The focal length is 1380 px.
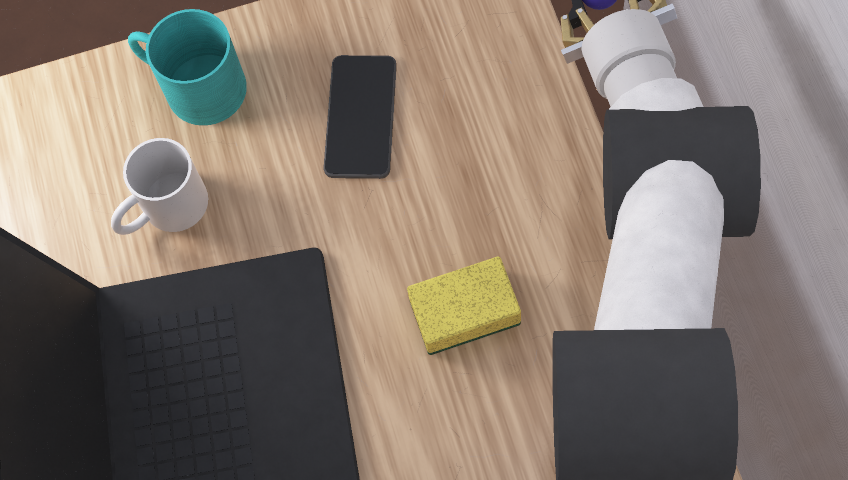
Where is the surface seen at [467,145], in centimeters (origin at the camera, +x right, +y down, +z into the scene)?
(4.6, -10.0, 146.9)

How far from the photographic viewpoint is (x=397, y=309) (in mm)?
1403

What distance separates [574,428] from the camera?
918 millimetres

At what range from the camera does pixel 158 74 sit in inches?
55.82

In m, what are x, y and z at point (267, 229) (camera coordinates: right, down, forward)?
(-0.164, -0.011, 1.447)

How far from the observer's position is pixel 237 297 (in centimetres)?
140.7

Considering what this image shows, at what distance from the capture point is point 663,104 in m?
1.154

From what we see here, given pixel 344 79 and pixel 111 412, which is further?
pixel 344 79

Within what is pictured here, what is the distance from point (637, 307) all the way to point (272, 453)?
19.34 inches

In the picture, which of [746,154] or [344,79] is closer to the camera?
[746,154]

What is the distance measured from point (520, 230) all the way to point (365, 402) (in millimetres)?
240

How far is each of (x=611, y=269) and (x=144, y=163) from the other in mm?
586

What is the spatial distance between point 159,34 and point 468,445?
1.758ft

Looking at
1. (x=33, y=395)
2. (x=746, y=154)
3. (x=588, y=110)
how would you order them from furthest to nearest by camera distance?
(x=588, y=110) → (x=33, y=395) → (x=746, y=154)

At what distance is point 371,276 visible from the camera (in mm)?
1419

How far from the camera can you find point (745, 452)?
1.913 meters

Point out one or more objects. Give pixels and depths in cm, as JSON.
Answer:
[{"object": "sponge", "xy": [464, 305], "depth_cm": 135.9}]

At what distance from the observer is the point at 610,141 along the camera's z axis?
1127 millimetres
